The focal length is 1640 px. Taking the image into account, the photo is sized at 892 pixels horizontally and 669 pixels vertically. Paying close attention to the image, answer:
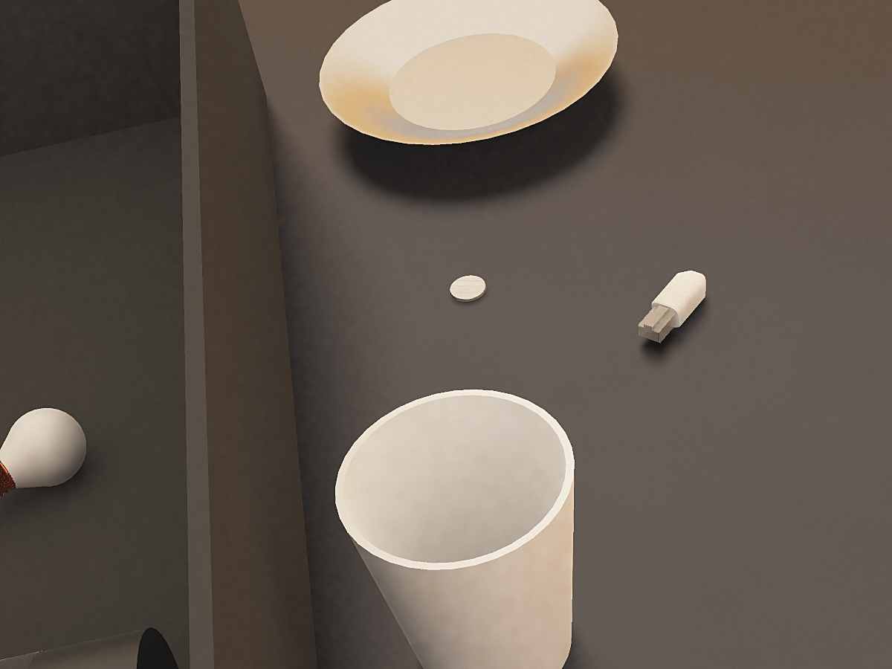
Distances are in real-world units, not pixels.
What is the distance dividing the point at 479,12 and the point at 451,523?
1.438 ft

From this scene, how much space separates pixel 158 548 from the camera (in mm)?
728

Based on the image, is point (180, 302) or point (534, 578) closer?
point (534, 578)

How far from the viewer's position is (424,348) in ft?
2.626

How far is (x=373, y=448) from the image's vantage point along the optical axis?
62.2 cm

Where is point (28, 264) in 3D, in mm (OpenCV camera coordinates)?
(-230, -38, 903)

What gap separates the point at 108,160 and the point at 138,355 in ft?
0.603

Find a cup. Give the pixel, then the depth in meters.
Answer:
(464, 508), 0.658 meters

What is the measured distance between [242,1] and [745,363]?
0.489 metres

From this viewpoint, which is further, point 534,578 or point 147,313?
point 147,313

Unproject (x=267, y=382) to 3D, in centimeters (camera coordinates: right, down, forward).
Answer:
(-7.7, 2.1, 71.0)

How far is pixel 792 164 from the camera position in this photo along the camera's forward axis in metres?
0.856

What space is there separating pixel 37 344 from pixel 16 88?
19.1 cm

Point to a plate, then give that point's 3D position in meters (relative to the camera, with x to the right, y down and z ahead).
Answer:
[465, 66], at (0.012, -0.159, 0.973)

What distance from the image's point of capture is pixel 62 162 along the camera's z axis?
974 millimetres

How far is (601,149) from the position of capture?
0.895 metres

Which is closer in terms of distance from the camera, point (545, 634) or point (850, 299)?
point (545, 634)

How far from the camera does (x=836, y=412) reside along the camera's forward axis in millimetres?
722

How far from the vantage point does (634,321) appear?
788 mm
